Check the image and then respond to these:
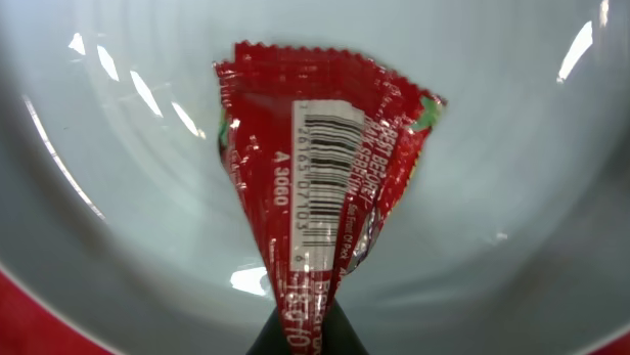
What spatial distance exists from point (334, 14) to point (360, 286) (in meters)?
0.072

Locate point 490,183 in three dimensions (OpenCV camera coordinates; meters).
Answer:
(0.044, 0.002, 0.084)

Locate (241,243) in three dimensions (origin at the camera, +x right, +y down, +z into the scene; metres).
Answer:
(-0.021, 0.019, 0.094)

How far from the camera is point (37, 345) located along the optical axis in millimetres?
114

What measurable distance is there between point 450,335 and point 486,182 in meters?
0.043

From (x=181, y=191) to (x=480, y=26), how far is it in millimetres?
84

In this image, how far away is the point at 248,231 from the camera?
93mm

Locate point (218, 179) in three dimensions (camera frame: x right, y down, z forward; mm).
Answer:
(-26, 1, 89)

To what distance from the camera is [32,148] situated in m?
0.086

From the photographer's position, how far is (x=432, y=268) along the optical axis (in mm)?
92

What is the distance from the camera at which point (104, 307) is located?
89 millimetres

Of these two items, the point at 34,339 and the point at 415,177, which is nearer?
the point at 415,177

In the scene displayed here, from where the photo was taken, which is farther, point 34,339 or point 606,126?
point 34,339

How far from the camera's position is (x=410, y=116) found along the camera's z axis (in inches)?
3.13

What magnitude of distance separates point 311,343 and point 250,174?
3.8 centimetres

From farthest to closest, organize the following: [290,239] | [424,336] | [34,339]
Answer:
[34,339]
[424,336]
[290,239]

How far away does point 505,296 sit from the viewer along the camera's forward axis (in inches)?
3.48

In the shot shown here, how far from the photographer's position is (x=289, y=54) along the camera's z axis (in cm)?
7.7

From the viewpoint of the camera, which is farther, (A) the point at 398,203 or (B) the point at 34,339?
(B) the point at 34,339

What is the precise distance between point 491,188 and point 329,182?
4.3cm

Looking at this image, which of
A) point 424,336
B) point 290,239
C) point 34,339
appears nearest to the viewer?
point 290,239

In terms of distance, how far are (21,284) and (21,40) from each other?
6.1 centimetres

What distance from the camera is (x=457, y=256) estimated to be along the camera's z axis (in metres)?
0.091
